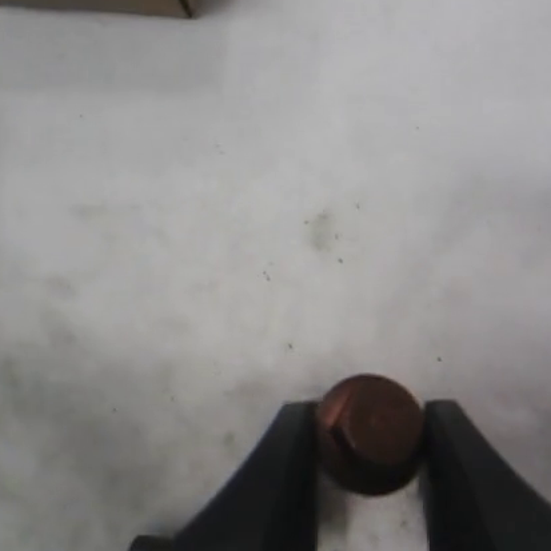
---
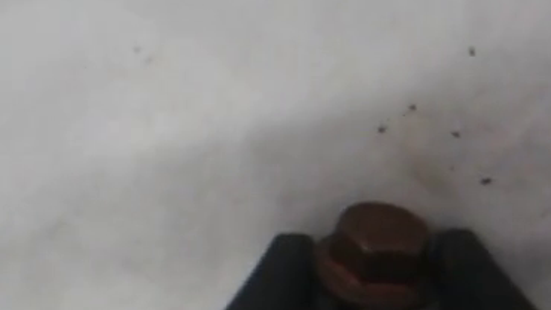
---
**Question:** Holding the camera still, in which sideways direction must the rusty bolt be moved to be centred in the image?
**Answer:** left

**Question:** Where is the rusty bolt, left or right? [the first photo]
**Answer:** right

